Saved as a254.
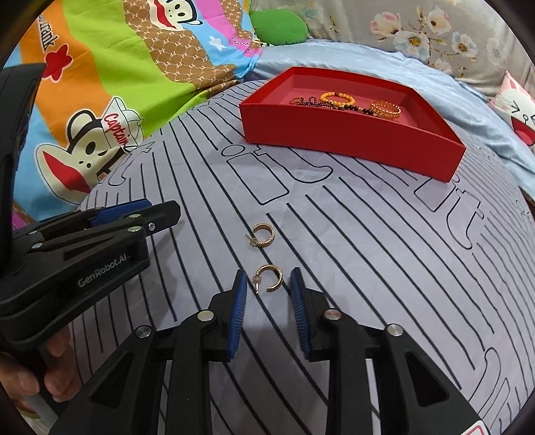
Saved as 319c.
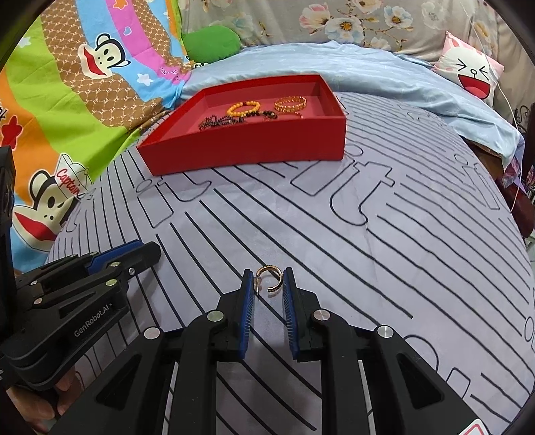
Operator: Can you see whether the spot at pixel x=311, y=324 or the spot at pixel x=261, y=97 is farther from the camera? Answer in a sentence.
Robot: As for the spot at pixel x=311, y=324 and the spot at pixel x=261, y=97, the farther away is the spot at pixel x=261, y=97.
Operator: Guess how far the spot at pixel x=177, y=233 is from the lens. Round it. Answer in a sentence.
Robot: In this image, the depth of the spot at pixel x=177, y=233 is roughly 18 cm.
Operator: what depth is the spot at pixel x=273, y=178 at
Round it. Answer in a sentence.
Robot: Measured from the camera, the spot at pixel x=273, y=178 is 20 cm away.
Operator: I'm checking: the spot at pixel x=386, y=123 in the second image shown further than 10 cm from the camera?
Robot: Yes.
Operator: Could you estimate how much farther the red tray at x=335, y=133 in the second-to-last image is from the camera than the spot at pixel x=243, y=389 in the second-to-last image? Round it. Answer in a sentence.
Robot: Depth-wise, the red tray at x=335, y=133 in the second-to-last image exceeds the spot at pixel x=243, y=389 in the second-to-last image by 10 cm.
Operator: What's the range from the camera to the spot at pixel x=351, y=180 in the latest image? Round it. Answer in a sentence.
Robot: The spot at pixel x=351, y=180 in the latest image has a depth from the camera of 19 cm.
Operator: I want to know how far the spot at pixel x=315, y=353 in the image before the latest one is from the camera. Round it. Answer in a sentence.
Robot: The depth at the spot at pixel x=315, y=353 in the image before the latest one is 6 cm.
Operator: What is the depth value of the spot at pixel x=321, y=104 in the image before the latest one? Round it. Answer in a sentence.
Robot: The picture puts the spot at pixel x=321, y=104 in the image before the latest one at a depth of 27 cm.
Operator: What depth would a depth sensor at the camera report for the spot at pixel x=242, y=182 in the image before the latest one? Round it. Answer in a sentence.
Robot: The spot at pixel x=242, y=182 in the image before the latest one lies at roughly 19 cm from the camera.
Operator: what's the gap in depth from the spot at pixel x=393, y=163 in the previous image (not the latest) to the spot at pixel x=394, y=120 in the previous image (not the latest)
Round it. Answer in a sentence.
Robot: Relative to the spot at pixel x=393, y=163 in the previous image (not the latest), the spot at pixel x=394, y=120 in the previous image (not the latest) is further back by 8 cm.
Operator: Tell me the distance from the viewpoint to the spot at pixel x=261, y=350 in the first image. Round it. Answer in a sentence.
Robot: The camera is separated from the spot at pixel x=261, y=350 in the first image by 10 cm.
